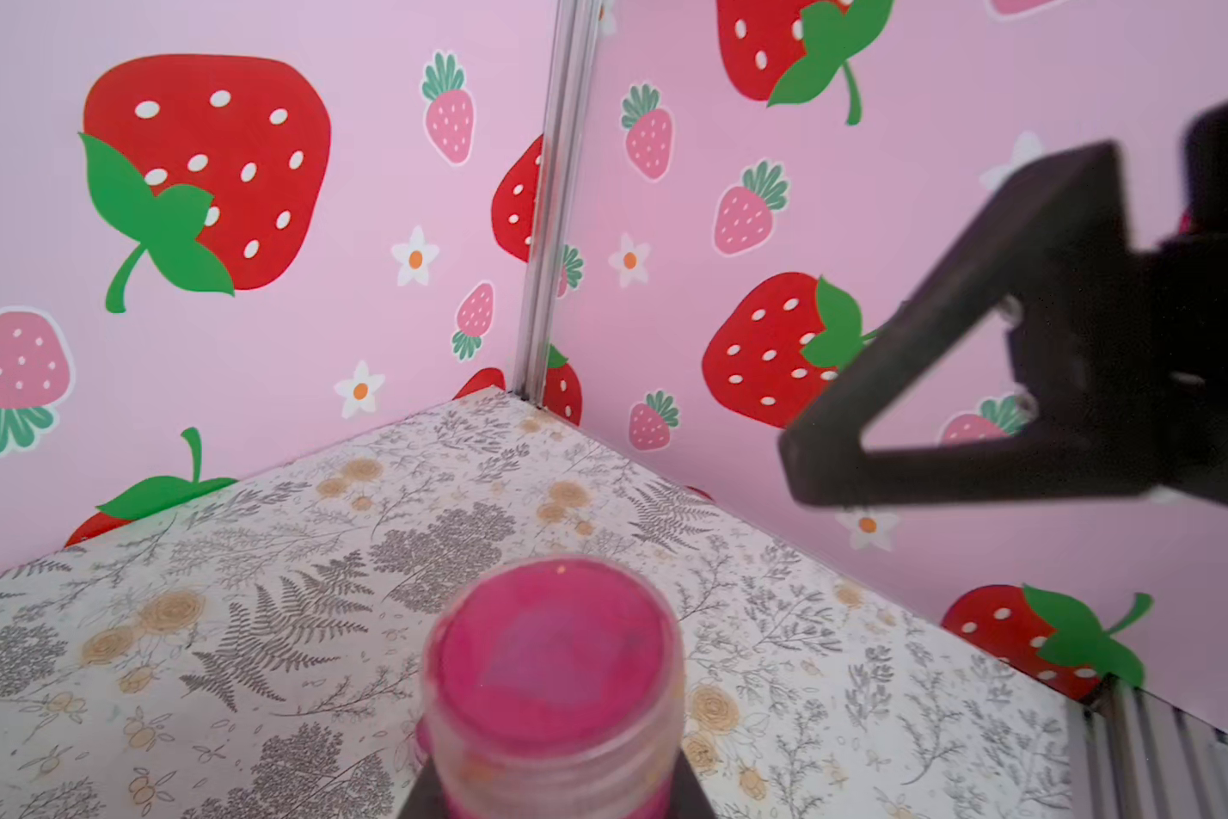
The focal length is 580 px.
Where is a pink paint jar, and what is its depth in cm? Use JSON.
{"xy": [524, 637], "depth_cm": 7.0}
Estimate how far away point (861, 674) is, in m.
0.476
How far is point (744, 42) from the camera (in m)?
0.545
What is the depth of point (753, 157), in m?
0.570
